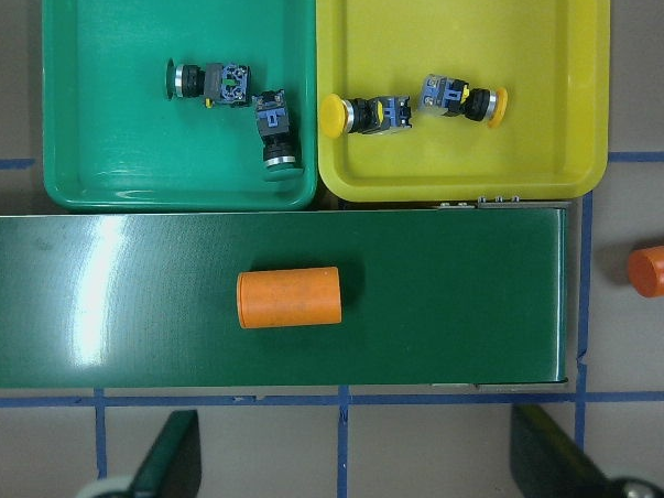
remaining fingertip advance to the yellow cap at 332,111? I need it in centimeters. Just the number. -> 29.6
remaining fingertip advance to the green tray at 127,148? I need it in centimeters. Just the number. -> 34.7
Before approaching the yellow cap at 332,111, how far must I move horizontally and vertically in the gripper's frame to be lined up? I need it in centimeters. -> right: 0.3 and up: 13.1
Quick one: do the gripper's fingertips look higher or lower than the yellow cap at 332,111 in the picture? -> lower
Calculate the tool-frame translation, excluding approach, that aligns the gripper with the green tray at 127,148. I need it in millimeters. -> left: 193 and up: 103
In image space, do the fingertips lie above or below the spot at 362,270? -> below
